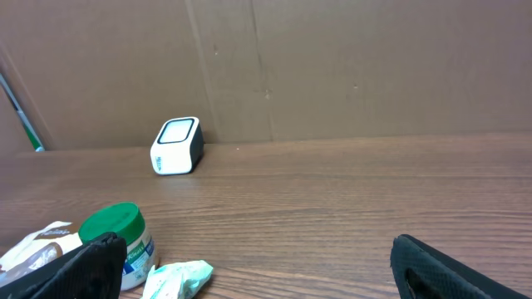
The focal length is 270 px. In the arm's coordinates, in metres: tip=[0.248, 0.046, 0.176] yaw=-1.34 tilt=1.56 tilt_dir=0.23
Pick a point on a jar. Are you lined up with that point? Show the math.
Jar: pixel (119, 219)
Going straight down, the gripper lands: below the picture
Error right in the picture ≈ -0.184 m
Error up in the picture ≈ 0.172 m
Picture right, in the arm's axes = (cos(yaw), sin(yaw)) = (cos(-1.34), sin(-1.34)) = (0.229, -0.973)
Picture up, in the arm's axes = (-sin(yaw), cos(yaw)) = (0.973, 0.229)
Move = error right × picture right + error up × picture up = -0.184 × (0.229, -0.973) + 0.172 × (0.973, 0.229) = (0.125, 0.218) m
Goal = tip + move = (0.248, 0.046) + (0.125, 0.218) = (0.373, 0.264) m
Distance to move = √(0.125² + 0.218²) = 0.251 m
Lined up (within 0.02 m)? 0.251 ≥ 0.02, so no
